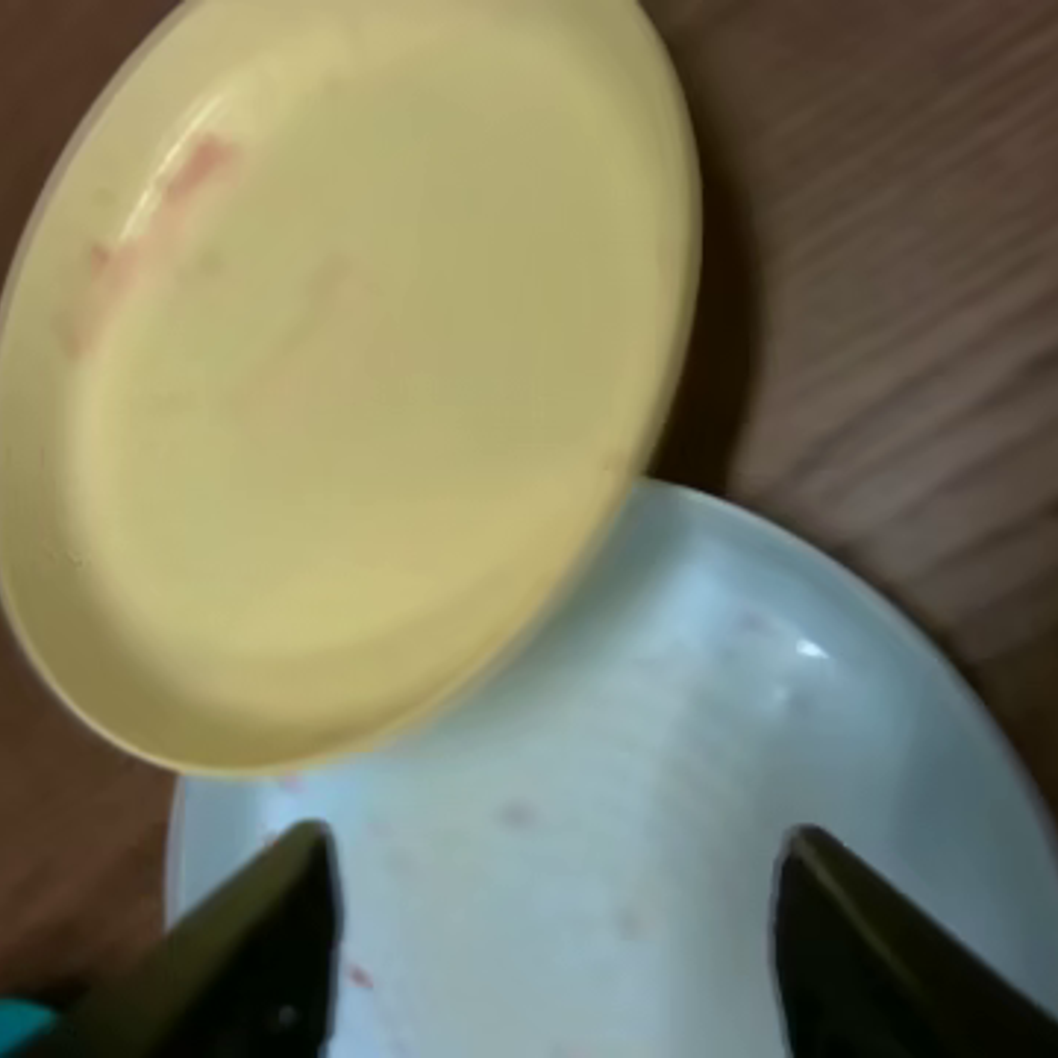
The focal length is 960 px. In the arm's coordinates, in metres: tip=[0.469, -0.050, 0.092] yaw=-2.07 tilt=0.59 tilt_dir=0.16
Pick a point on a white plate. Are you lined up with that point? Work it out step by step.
White plate: pixel (727, 703)
Where the gripper would land: (737, 724)
Gap right in the picture ~ -0.002 m
Gap up in the picture ~ 0.004 m
Picture right, in the arm's axes = (cos(yaw), sin(yaw)) = (cos(-2.07), sin(-2.07)) = (-0.479, -0.878)
Picture up, in the arm's axes = (-sin(yaw), cos(yaw)) = (0.878, -0.479)
Move = gap right * picture right + gap up * picture up = -0.002 * (-0.479, -0.878) + 0.004 * (0.878, -0.479) = (0.004, 0.000) m
New position = tip + move = (0.469, -0.050) + (0.004, 0.000) = (0.473, -0.050) m
Length of the move = sqrt(0.004**2 + 0.000**2) = 0.004 m
Lined up (within 0.02 m)? 0.004 < 0.02, so yes
